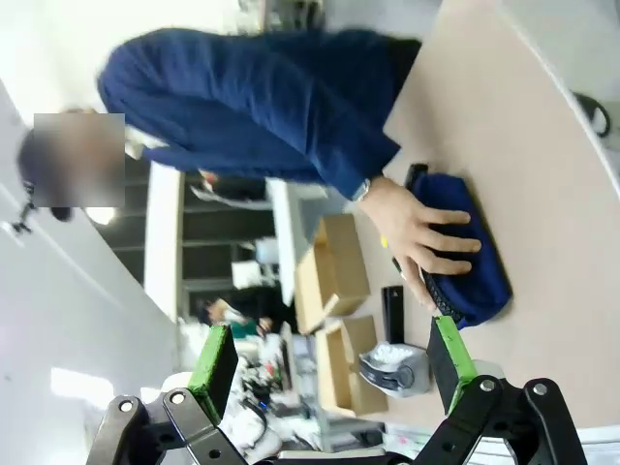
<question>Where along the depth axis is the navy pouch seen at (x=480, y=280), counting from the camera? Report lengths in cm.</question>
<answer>I'd say 41.2cm.</answer>
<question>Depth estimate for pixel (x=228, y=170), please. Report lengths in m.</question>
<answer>Roughly 0.875m.</answer>
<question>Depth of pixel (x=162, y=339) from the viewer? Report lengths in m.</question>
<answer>Somewhere near 4.774m.</answer>
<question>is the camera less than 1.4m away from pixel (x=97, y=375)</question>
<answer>No</answer>
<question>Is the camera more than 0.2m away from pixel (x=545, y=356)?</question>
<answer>Yes</answer>
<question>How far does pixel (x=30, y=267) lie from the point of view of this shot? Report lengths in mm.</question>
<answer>Estimated at 1862mm.</answer>
